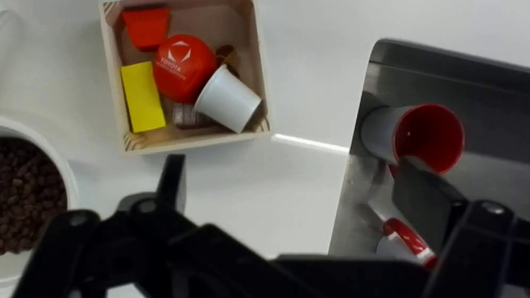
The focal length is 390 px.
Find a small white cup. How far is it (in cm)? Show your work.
Pixel: (227, 101)
Edges: (206, 84), (252, 114)
Apparent size = √((252 − 206)² + (114 − 84)²) = 55 px
Physical size ≈ 4.7 cm
Depth = focal length × physical size / apparent size = 390 × 4.7 / 55 = 33.3 cm
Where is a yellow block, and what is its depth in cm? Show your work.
Pixel: (145, 111)
Edges: (135, 64), (149, 129)
Apparent size = √((149 − 135)² + (129 − 64)²) = 66 px
Physical size ≈ 6.0 cm
Depth = focal length × physical size / apparent size = 390 × 6.0 / 66 = 35.5 cm
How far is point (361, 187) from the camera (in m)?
0.577
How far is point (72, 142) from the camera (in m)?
0.381
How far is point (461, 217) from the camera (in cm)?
11.2
